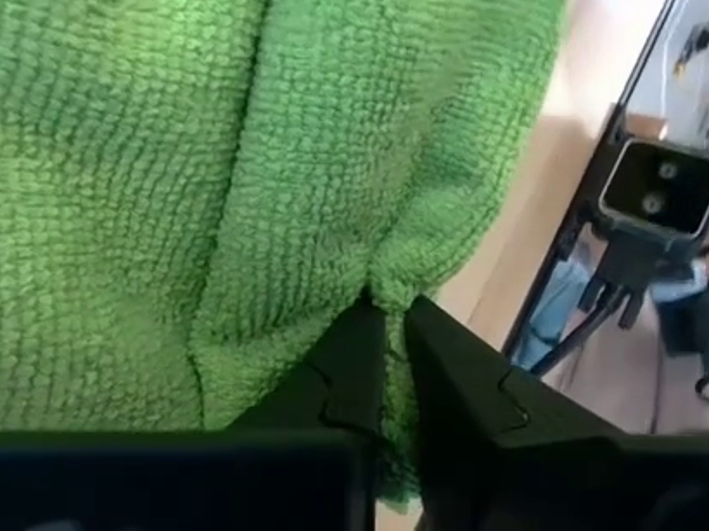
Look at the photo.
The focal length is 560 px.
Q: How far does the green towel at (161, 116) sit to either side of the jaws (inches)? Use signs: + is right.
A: -1.5
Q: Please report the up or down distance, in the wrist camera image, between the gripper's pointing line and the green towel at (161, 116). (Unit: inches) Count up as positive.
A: 1.7
